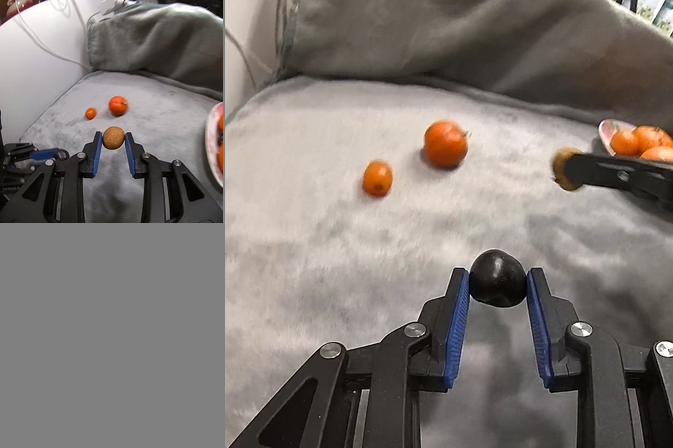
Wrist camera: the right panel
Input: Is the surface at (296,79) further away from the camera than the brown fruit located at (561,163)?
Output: Yes.
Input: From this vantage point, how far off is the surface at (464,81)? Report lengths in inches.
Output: 14 in.
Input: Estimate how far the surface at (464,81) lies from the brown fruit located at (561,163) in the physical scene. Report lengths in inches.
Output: 10 in.
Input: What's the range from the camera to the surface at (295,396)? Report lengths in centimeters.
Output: 6 cm.
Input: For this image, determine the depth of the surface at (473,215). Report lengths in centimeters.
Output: 21 cm.
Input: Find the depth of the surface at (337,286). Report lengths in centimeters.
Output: 15 cm.
